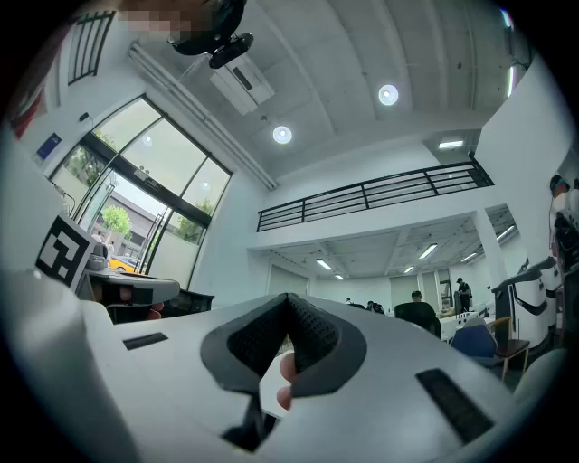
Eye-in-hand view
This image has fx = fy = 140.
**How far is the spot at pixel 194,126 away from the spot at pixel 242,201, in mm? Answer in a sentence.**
In the real scene, the spot at pixel 194,126 and the spot at pixel 242,201 are separated by 2414 mm, point to point.

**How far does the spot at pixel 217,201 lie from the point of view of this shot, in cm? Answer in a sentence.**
The spot at pixel 217,201 is at a depth of 330.9 cm.

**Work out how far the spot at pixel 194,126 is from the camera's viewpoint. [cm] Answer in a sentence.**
The range from the camera to the spot at pixel 194,126 is 252.1 cm.

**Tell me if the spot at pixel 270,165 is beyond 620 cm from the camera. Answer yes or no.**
No

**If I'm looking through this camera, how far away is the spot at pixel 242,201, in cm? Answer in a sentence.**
The spot at pixel 242,201 lies at roughly 373.2 cm from the camera.

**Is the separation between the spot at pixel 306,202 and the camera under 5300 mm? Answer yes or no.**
Yes

